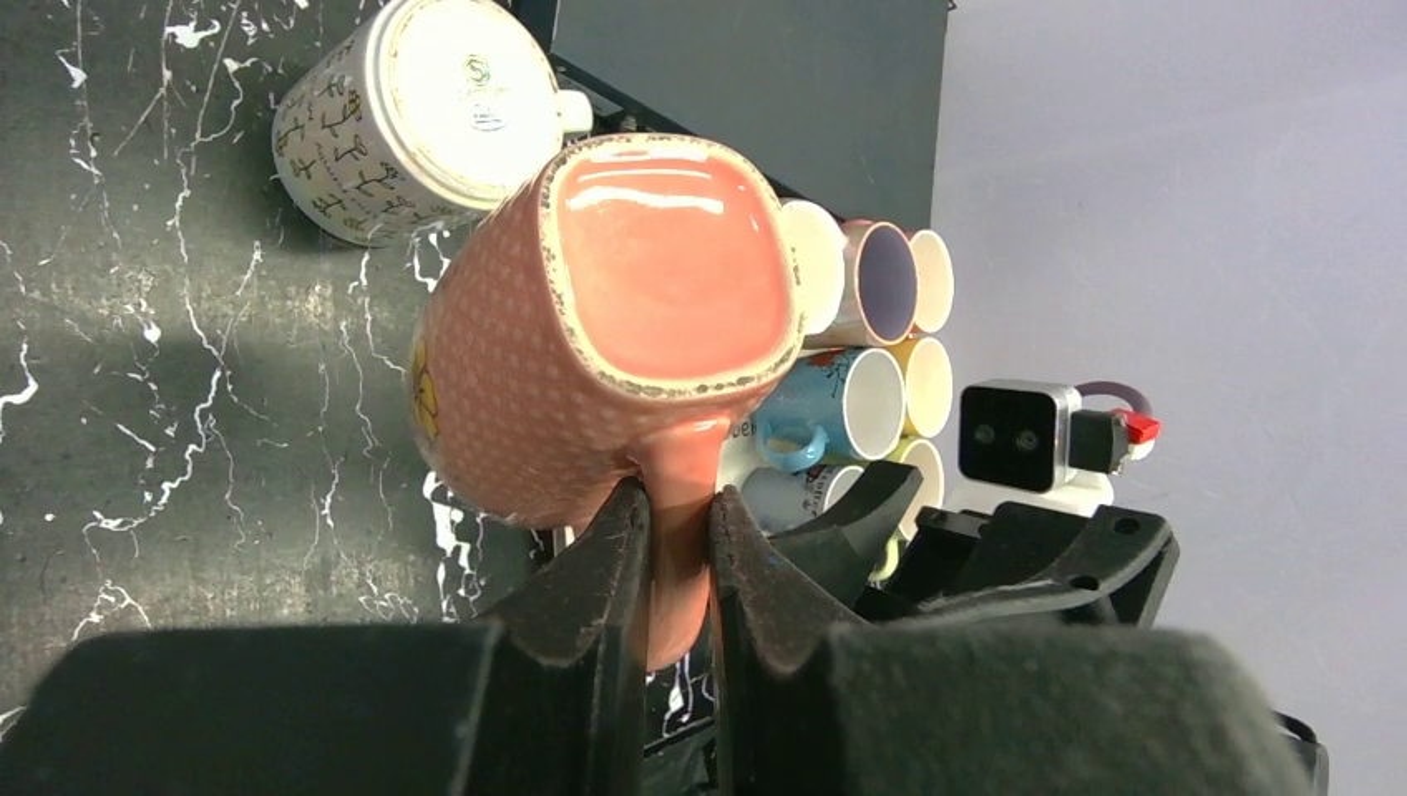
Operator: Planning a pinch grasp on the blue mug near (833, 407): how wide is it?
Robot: Something like 7.4 centimeters.
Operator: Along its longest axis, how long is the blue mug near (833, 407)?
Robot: I'd guess 11.5 centimeters.
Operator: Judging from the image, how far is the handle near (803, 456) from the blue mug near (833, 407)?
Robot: It's about 4.0 centimeters.
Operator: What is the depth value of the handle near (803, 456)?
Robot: 49.1 centimeters.
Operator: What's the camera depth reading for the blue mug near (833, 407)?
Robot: Close to 49.6 centimeters.
